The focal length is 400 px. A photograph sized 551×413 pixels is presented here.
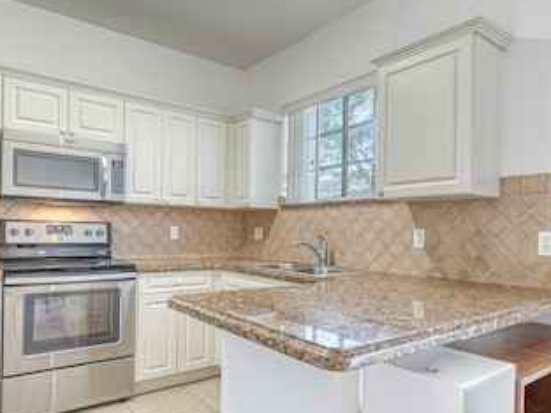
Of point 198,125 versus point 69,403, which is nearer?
point 69,403

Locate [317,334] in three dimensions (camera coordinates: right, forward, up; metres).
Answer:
(0.10, 0.95, -0.31)

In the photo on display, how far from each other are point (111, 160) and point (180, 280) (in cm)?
102

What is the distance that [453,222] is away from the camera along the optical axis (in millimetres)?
2316

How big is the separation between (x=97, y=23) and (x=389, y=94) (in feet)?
7.71

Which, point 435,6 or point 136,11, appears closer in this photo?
point 435,6

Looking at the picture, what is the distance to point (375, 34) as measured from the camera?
287 cm

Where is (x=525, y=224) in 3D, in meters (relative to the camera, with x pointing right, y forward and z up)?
(1.21, 2.02, -0.10)

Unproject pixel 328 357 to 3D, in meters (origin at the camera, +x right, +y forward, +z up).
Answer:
(0.11, 0.82, -0.32)

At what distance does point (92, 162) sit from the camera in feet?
9.37

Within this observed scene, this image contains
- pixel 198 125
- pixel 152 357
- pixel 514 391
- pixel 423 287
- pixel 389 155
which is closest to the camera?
pixel 514 391

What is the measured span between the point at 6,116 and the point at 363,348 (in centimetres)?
276

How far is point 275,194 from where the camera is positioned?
3.61 m

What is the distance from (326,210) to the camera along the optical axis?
125 inches

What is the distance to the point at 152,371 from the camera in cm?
278

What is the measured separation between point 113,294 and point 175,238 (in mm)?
1003

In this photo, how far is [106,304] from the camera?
102 inches

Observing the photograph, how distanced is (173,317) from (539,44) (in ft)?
8.93

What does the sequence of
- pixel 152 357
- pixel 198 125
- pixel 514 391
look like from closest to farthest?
pixel 514 391 < pixel 152 357 < pixel 198 125

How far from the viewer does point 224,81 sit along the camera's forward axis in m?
4.04

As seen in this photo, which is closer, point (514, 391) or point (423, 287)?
point (514, 391)

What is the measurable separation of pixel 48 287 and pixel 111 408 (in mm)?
919

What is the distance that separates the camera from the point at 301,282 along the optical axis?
2.43 m
